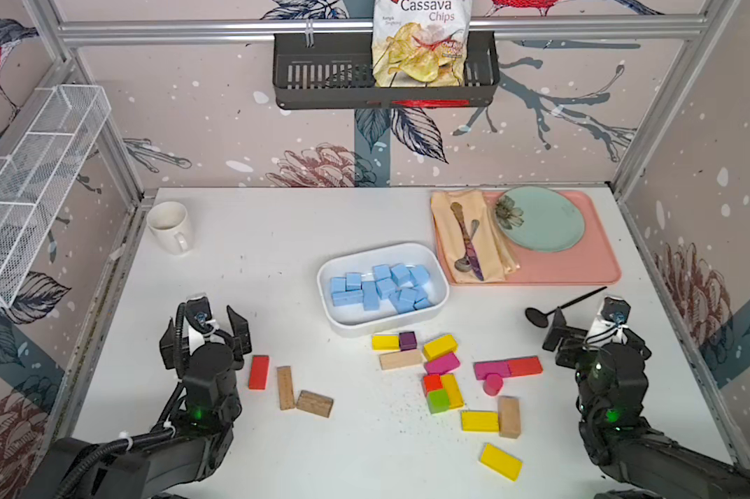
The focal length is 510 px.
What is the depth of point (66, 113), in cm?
93.4
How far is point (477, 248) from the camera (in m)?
1.107
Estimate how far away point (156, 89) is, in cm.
105.8
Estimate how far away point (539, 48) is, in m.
1.014
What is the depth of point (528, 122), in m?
1.142
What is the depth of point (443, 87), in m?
0.889
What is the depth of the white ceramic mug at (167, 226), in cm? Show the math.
Actual size: about 11.0 cm
Endpoints: (167, 200), (167, 253)
Apparent size = 253 - 200 = 53 px
Distance from the camera = focal length * actual size / apparent size = 510 * 11.0 / 53 = 105.8 cm
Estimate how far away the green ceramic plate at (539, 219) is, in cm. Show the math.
Actual size: about 20.2 cm
Endpoints: (494, 219), (584, 219)
Apparent size = 584 - 494 = 90 px
Distance from the camera = focal length * actual size / apparent size = 510 * 20.2 / 90 = 114.5 cm
